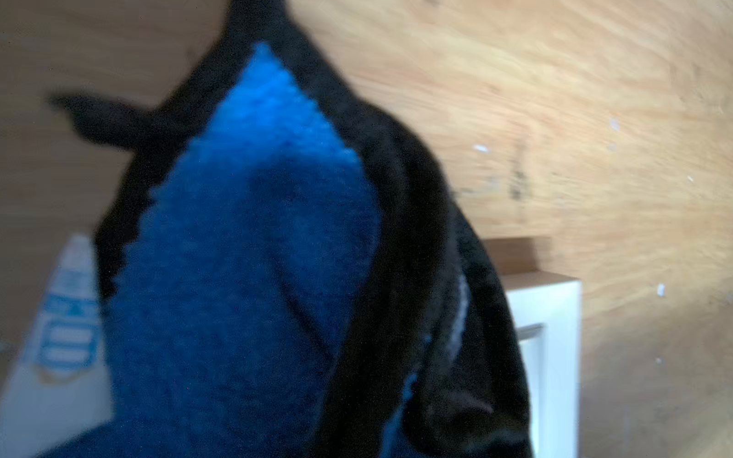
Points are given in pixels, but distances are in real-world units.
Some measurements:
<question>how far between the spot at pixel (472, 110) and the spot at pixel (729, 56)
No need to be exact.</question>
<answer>around 25cm</answer>
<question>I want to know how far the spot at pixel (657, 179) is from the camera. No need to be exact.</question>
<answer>around 17cm</answer>
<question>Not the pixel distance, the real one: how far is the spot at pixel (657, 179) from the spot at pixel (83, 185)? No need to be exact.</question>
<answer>around 26cm</answer>
